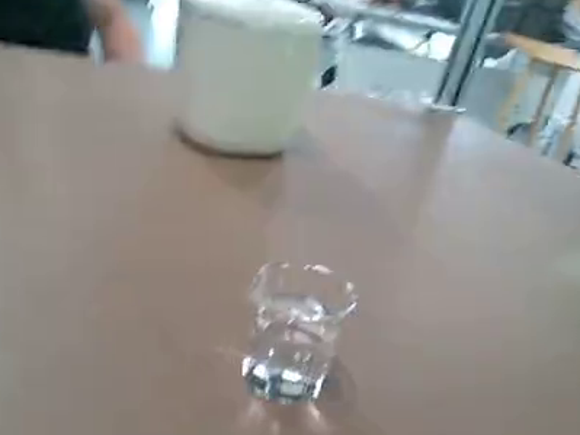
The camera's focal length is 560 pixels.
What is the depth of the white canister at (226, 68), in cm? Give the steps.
Real size ≈ 13.3 cm
Edge pixels: (176, 63), (314, 77)
Apparent size = √((314 − 176)² + (77 − 63)²) = 139 px
Distance from the camera = focal length × real size ÷ apparent size = 560 × 13.3 ÷ 139 = 53.6 cm
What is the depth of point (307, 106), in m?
0.781
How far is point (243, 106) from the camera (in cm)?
52.9
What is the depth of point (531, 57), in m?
2.515
